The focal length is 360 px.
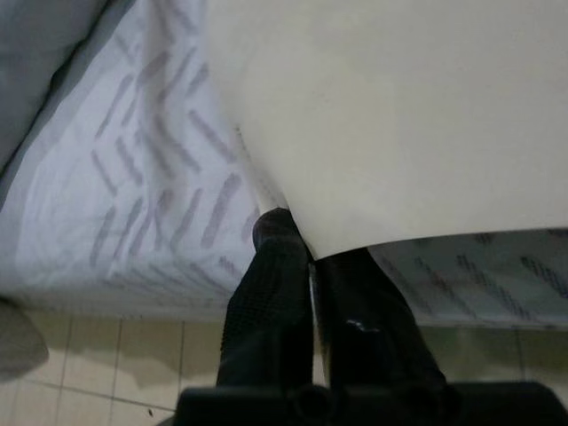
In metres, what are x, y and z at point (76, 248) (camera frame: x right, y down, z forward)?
(-0.116, 0.022, 0.200)

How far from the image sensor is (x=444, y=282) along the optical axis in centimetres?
11.2

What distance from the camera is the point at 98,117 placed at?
199 millimetres

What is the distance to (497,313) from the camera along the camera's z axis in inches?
4.41

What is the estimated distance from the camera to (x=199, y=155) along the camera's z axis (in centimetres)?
15.6

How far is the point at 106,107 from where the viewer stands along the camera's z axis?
0.20 meters

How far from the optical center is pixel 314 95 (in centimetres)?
8.5

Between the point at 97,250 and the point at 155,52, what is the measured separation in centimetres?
10.9

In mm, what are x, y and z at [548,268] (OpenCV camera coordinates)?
(76, 17, 101)

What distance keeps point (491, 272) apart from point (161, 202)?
13.5 centimetres

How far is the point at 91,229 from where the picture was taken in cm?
19.4

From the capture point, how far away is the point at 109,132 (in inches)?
7.59

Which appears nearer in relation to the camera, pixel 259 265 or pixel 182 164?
pixel 259 265

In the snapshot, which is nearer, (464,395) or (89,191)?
(464,395)

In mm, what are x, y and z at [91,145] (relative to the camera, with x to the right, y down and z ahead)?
(-107, -36, 200)

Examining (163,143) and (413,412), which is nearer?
(413,412)

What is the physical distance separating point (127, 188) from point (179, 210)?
4.0 cm

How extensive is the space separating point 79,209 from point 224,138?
4.32 inches

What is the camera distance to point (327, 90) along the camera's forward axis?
8.1 centimetres

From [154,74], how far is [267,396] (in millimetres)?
170

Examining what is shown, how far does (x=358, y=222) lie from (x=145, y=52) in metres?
0.17
